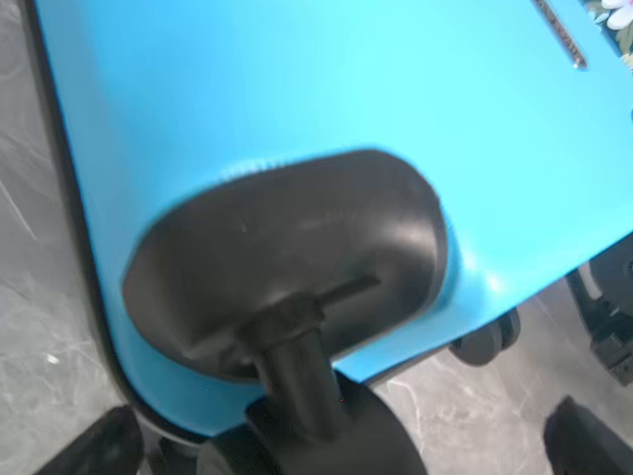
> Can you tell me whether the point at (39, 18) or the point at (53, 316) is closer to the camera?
point at (39, 18)
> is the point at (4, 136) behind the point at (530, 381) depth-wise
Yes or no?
No
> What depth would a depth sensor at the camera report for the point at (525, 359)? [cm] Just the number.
44
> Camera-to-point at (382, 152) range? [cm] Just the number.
10
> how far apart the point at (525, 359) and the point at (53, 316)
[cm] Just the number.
41
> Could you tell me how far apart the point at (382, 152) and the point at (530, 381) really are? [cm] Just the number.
41
